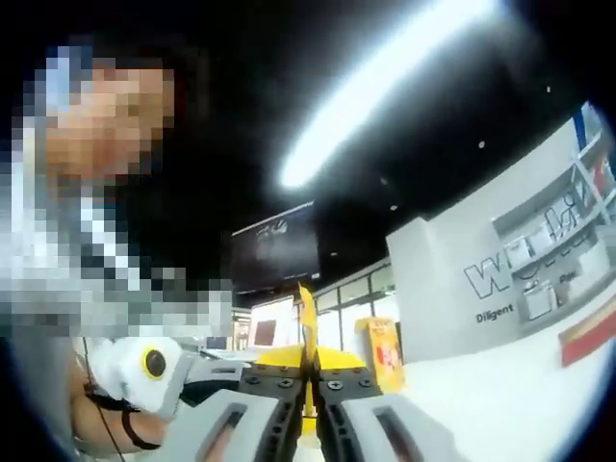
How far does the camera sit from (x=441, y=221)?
2406 millimetres

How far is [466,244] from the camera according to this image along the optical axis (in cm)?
203.0

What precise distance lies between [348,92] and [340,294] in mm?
3903

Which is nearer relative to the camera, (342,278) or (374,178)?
(374,178)

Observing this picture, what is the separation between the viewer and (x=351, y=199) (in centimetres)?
263.5

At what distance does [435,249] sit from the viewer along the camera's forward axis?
238.5 cm

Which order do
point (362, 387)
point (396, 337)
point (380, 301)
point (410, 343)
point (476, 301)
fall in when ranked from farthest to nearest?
1. point (380, 301)
2. point (410, 343)
3. point (476, 301)
4. point (396, 337)
5. point (362, 387)

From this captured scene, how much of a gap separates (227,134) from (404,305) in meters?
2.987

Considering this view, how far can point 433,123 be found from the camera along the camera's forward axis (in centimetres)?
168.9

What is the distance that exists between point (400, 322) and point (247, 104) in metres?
3.141

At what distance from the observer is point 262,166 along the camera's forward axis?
80.25 inches

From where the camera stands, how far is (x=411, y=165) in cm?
218.4

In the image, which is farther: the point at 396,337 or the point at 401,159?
the point at 401,159

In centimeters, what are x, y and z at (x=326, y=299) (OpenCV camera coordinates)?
(36.4, 122.8, 471.2)

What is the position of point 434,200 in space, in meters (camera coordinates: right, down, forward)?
(1.849, -0.716, 2.584)

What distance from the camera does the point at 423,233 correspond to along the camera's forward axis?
2.584 meters

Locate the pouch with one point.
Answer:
(305, 312)

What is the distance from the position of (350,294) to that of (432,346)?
2.315 m

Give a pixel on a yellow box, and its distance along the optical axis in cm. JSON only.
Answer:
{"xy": [382, 354], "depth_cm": 48.7}
